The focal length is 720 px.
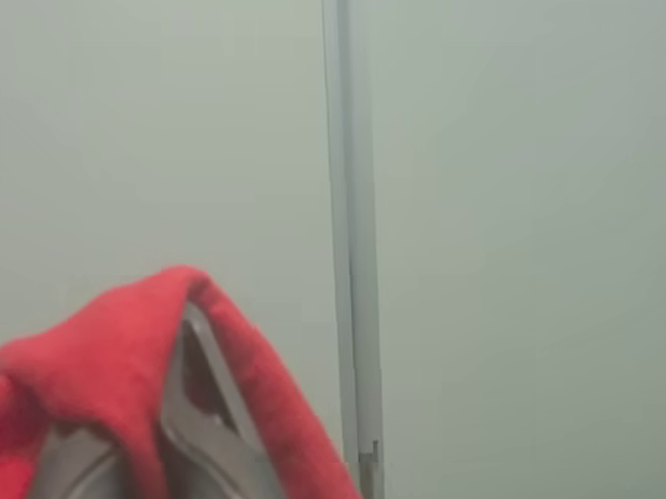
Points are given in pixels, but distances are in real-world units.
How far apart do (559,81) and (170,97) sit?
547 millimetres

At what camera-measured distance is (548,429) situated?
1035 mm

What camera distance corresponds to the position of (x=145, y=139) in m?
0.649

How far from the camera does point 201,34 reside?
0.682 m

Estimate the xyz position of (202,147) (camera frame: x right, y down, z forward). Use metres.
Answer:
(-0.126, -0.100, 0.694)

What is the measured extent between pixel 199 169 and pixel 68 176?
140 mm

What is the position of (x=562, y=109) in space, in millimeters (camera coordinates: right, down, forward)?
(286, -181, 1000)

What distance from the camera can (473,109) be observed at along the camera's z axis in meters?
0.899

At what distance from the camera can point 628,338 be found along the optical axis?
3.712ft

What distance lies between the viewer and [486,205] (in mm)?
925

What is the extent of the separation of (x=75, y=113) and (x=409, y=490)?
0.582 metres

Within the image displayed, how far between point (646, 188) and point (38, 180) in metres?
0.875

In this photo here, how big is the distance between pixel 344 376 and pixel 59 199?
1.295 feet

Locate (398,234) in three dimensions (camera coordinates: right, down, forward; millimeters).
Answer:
(70, -17, 840)

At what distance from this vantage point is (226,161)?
0.714 meters

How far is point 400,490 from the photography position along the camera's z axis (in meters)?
0.879

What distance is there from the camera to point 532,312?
3.264 feet

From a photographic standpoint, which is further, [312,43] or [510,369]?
[510,369]

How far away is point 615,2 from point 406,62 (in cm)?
38.9
